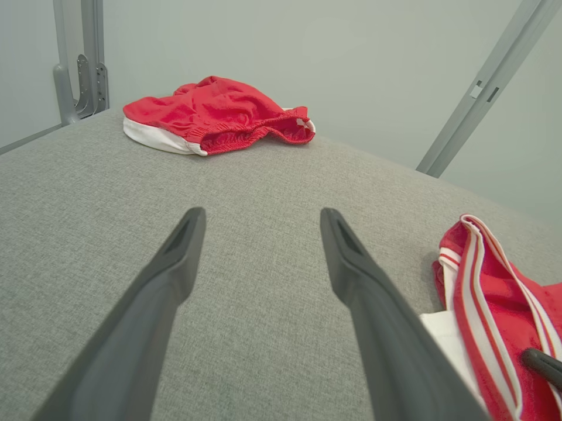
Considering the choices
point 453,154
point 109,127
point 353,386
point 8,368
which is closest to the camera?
point 8,368

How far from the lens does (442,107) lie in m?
0.680

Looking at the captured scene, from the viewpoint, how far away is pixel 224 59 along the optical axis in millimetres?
686

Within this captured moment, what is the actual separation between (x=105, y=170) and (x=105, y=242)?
0.290 feet

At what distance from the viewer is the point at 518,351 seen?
0.213 metres

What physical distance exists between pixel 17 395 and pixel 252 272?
0.488 feet

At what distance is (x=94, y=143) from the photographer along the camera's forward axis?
0.281 metres

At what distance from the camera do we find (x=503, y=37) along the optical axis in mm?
571

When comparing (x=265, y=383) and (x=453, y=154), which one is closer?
(x=265, y=383)

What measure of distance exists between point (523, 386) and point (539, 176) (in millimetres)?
719

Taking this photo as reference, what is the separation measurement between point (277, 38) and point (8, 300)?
67.9cm

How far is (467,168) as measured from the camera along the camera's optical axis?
0.749 metres

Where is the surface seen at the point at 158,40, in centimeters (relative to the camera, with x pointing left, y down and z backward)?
(30.7, -43.1, -67.8)

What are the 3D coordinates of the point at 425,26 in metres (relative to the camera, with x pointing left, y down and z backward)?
(-0.293, -0.374, -0.585)

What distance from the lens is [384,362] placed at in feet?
0.219

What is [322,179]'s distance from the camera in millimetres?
344

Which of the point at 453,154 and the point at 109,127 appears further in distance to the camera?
the point at 453,154

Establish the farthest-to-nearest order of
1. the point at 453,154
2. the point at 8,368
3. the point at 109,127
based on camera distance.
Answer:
the point at 453,154, the point at 109,127, the point at 8,368

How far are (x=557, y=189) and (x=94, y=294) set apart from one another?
963 millimetres

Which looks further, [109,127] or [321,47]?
[321,47]

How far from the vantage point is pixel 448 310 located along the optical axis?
0.236 metres

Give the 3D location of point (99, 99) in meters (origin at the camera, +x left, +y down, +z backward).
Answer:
(0.541, -0.335, -0.795)

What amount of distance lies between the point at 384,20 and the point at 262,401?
694 millimetres
